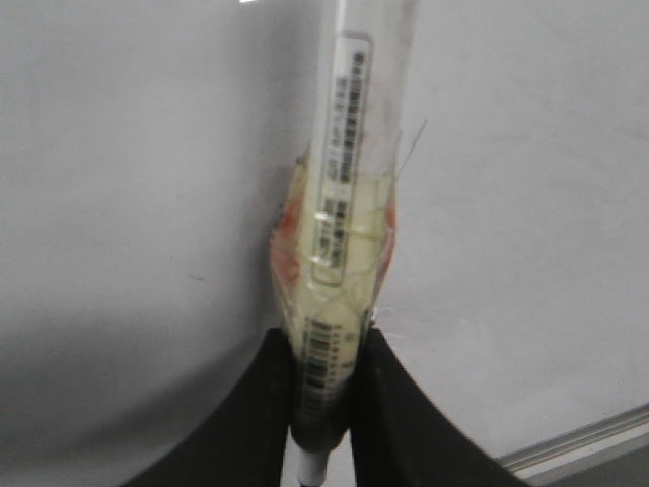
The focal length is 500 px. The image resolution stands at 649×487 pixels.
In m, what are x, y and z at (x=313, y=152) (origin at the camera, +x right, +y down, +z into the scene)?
(-0.002, -0.012, 0.085)

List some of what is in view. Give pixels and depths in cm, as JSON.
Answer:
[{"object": "taped marker", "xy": [340, 202], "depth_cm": 8.3}]

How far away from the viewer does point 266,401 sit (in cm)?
8.1

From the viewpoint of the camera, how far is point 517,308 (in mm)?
150

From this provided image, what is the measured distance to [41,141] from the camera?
9.6 cm

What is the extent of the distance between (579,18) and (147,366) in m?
0.131

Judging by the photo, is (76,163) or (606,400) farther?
(606,400)

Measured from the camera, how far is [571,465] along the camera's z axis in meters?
0.188

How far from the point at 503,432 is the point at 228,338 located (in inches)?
4.22

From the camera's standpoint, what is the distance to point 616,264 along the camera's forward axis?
15.4 cm

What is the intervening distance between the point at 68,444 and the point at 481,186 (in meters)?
0.121

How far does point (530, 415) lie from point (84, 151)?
0.161 meters

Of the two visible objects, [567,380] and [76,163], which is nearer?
[76,163]

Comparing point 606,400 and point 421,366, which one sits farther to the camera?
point 606,400

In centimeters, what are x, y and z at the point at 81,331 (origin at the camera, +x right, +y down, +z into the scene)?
(-5.5, 2.4, 11.3)

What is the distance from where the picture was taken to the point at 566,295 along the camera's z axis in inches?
6.05

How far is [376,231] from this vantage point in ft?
0.282

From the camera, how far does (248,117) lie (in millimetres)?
104
